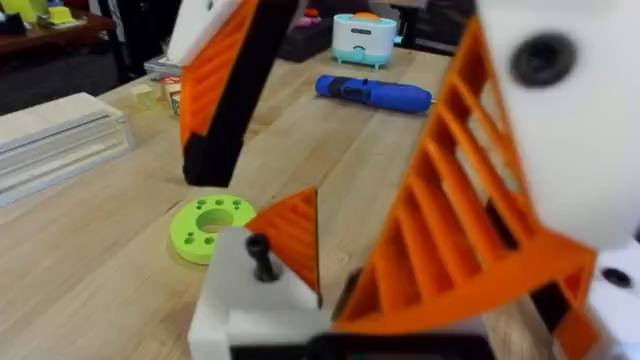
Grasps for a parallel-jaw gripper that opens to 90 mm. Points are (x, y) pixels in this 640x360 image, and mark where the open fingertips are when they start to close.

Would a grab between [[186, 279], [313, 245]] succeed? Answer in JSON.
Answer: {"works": true}

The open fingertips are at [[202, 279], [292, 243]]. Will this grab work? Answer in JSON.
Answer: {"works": true}

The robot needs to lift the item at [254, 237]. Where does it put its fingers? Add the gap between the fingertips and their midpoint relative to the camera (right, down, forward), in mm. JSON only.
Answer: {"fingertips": [[213, 267], [285, 251]], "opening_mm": 27, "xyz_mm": [-24, 28, 134]}

